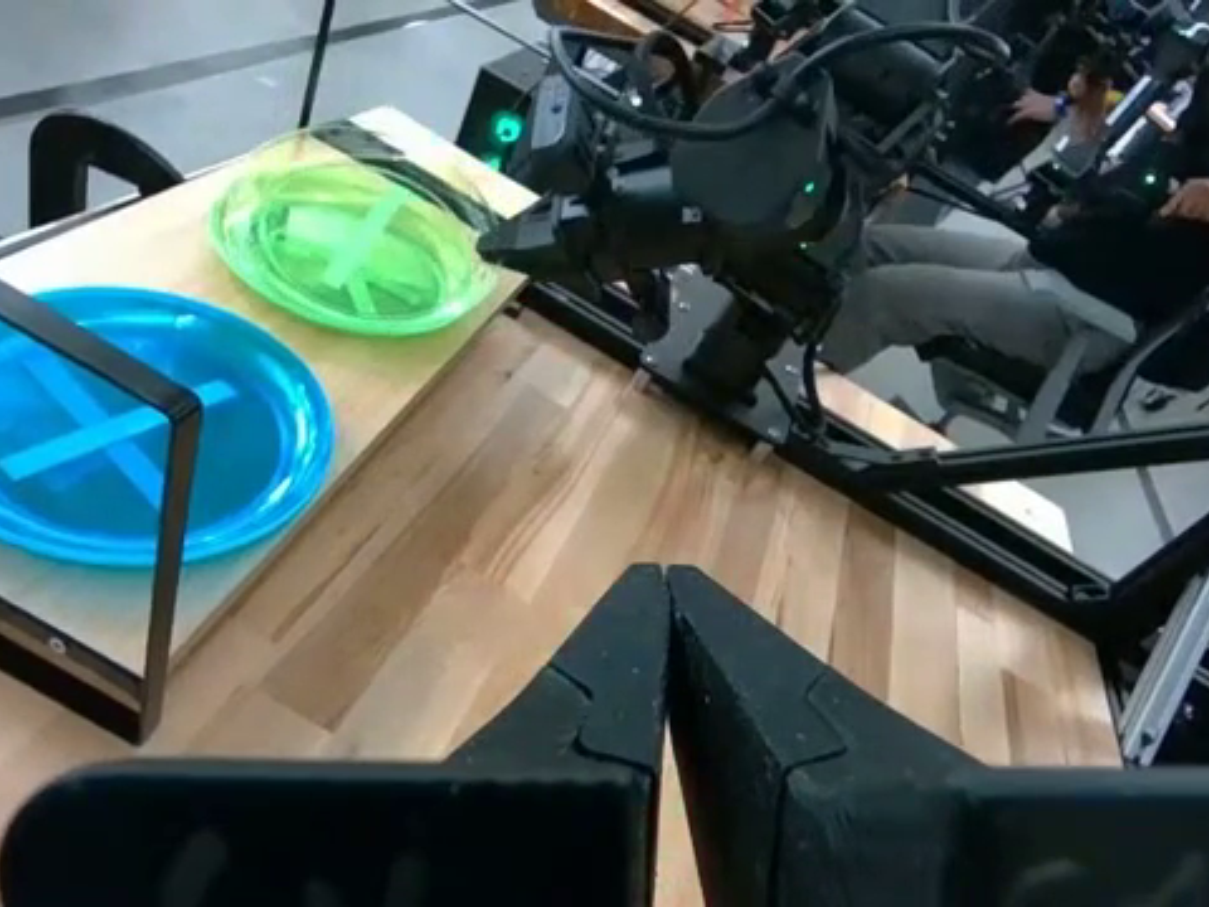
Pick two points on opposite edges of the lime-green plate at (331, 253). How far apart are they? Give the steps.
Physical size ≈ 16.3 cm
Edge pixels: (225, 187), (469, 309)
Apparent size = √((469 − 225)² + (309 − 187)²) = 273 px
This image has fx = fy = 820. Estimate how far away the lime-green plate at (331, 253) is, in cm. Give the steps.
Depth = focal length × physical size / apparent size = 820 × 16.3 / 273 = 49.0 cm
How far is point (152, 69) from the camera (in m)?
2.32
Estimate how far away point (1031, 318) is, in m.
1.71
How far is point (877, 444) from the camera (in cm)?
68.2
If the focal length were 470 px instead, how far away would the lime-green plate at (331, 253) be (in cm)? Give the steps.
Depth = focal length × physical size / apparent size = 470 × 16.3 / 273 = 28.1 cm
